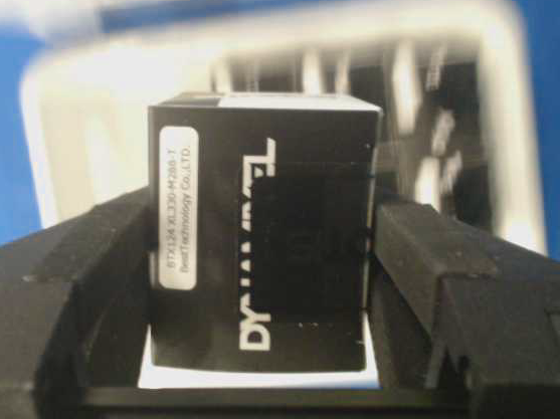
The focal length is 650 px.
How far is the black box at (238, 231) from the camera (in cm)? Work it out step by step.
Physical span: about 4.4 cm
Opposite edges: (155, 230), (368, 234)
Span in pixels = sqrt((368 - 155)^2 + (234 - 230)^2) = 213 px
Distance = focal length * physical span / span in pixels = 650 * 4.4 / 213 = 13.4 cm
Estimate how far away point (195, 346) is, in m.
0.143
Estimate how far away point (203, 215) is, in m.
0.136
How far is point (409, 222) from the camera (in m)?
0.118
